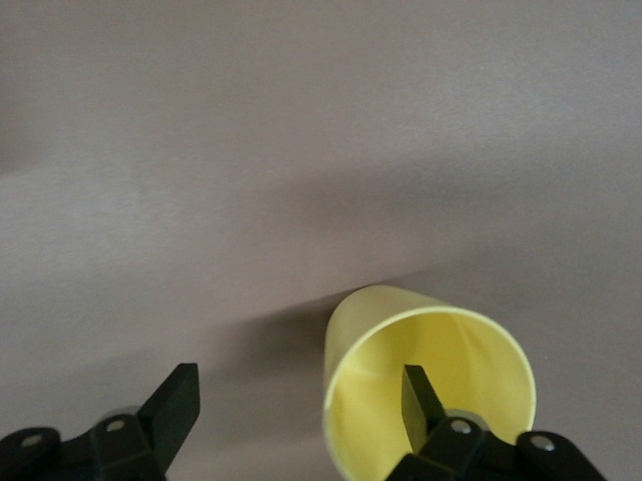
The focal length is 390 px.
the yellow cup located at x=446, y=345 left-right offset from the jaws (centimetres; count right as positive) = +7
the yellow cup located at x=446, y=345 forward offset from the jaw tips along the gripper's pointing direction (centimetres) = 3
